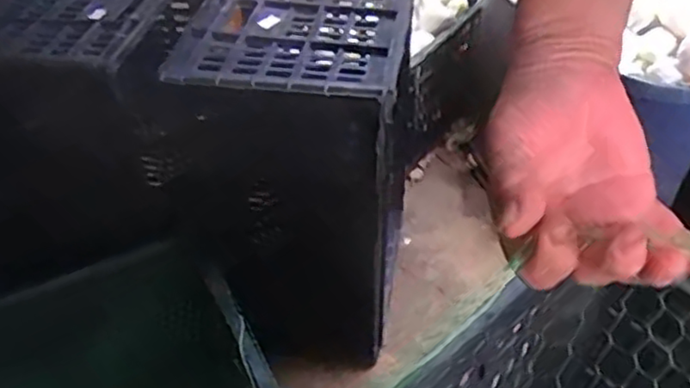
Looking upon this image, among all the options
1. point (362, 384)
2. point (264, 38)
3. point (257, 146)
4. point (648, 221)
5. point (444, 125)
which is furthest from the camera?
point (444, 125)

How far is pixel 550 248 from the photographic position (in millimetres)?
288

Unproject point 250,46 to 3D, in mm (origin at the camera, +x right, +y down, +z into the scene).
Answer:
(-103, -161, 731)

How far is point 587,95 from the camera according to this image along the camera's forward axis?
0.32 m

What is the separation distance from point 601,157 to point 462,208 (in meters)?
0.91

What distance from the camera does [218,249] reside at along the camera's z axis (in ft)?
2.53

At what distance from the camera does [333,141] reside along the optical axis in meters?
0.69

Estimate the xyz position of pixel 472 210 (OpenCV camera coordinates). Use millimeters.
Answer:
(235, 30, 1220)

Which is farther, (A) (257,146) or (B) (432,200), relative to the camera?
(B) (432,200)

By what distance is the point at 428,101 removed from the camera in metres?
1.36

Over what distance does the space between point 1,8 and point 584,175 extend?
2.507 ft

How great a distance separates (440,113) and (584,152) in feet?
3.55

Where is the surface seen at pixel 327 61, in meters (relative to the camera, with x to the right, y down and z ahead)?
(-0.018, -0.140, 0.706)

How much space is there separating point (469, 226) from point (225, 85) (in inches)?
25.74

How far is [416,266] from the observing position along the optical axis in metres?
1.12

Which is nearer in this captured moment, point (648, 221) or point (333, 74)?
point (648, 221)

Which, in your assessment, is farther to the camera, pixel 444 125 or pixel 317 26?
pixel 444 125

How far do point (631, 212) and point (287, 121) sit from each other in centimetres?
39.3

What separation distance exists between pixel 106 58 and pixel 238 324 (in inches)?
12.23

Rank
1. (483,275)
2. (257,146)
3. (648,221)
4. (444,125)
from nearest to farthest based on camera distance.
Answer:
(648,221) → (257,146) → (483,275) → (444,125)

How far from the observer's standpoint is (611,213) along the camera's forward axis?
31.9 cm

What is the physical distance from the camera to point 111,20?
77.6cm

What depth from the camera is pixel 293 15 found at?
2.640ft
